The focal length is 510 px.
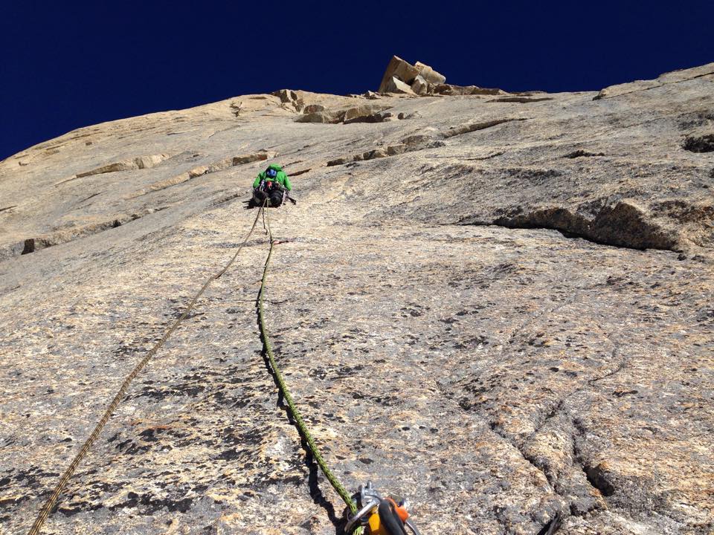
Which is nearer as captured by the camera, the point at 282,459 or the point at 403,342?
the point at 282,459

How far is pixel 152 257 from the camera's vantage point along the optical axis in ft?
20.3

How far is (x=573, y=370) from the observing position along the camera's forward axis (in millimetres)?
3088

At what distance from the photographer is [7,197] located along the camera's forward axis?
17.4 meters

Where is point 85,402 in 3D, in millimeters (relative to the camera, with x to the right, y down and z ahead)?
(-1693, 843, 3170)

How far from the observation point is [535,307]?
408 centimetres

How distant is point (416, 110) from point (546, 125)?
10987 millimetres

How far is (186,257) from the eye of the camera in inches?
243

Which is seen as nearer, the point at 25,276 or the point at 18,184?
the point at 25,276

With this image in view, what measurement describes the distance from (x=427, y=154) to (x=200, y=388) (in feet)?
24.5

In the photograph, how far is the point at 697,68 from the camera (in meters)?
12.0

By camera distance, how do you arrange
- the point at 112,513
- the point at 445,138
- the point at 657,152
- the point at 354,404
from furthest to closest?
the point at 445,138 → the point at 657,152 → the point at 354,404 → the point at 112,513

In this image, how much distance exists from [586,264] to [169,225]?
250 inches

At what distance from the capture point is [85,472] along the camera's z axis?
2.47 m

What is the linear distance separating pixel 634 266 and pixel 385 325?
2.36 metres

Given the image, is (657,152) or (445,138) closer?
(657,152)

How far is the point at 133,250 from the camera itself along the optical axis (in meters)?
7.07

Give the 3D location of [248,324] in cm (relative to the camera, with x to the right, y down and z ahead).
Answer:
(-91, 48, 425)

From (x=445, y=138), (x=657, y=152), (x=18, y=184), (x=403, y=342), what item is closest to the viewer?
(x=403, y=342)

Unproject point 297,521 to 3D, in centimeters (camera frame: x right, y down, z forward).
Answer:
(-25, 108, 216)

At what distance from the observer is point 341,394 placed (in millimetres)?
3127

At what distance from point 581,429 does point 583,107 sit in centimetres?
988

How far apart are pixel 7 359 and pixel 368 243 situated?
3.91 m
